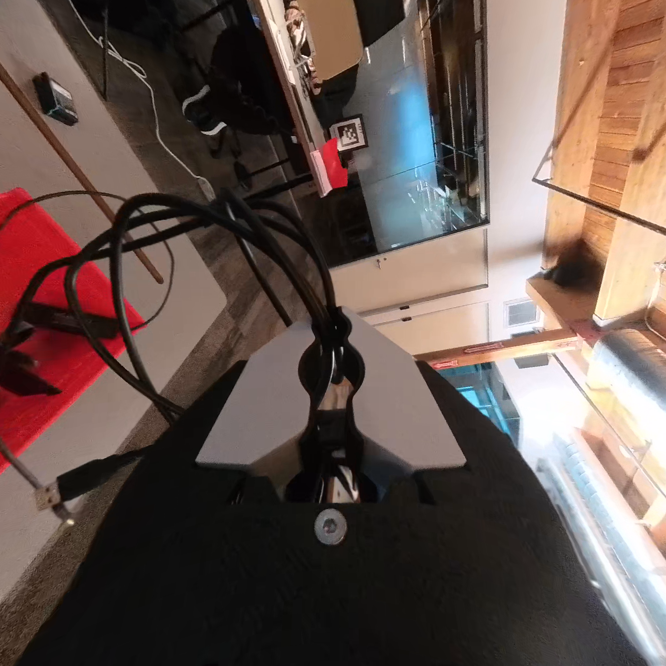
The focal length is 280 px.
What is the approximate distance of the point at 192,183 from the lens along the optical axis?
1.892m

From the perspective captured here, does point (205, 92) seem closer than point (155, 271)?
No

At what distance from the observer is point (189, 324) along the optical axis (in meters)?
0.668

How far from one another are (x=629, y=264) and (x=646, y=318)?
742 mm

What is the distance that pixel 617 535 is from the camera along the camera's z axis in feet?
10.021

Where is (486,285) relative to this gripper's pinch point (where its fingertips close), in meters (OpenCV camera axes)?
(2.328, -0.712, 4.093)

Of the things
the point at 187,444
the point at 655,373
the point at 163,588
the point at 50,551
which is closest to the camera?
the point at 163,588

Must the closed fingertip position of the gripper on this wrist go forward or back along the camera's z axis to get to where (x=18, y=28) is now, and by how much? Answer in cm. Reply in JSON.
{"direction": "forward", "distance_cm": 29.6}

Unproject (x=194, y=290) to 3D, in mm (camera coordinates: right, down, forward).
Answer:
(-351, -107, 705)

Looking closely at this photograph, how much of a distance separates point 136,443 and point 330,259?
3.590 meters

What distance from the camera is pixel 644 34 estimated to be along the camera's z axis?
225.9 centimetres

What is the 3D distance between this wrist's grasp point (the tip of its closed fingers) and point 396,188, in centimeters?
398.9

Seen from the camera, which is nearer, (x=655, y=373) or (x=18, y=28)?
(x=18, y=28)

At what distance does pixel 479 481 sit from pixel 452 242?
14.477 feet

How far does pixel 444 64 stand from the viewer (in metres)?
2.887

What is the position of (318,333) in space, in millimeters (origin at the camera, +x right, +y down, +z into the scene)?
(-6, 0, 119)

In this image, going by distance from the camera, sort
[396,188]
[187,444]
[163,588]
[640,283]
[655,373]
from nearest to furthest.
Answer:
[163,588], [187,444], [655,373], [640,283], [396,188]

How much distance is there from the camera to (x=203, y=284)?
29.07 inches

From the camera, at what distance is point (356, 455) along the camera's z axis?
2.88 inches

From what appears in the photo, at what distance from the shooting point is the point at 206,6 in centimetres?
252.4

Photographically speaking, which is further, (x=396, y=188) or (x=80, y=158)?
(x=396, y=188)

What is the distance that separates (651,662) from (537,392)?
2.802 m

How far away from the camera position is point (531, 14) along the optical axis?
2.559m

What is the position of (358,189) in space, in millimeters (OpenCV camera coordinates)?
(333, -1876, 3654)

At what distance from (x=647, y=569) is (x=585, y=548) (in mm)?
1044

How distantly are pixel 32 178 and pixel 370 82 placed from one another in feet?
12.019

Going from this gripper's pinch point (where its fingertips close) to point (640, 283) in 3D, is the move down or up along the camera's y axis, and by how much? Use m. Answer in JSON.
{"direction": "up", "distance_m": 0.456}
